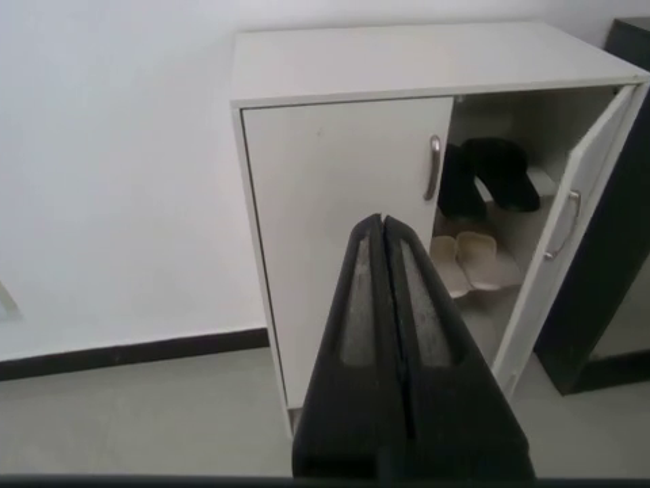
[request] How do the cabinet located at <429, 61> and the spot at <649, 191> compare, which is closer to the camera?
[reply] cabinet located at <429, 61>
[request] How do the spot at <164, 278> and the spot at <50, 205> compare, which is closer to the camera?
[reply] spot at <50, 205>
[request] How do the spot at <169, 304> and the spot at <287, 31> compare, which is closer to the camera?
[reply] spot at <287, 31>
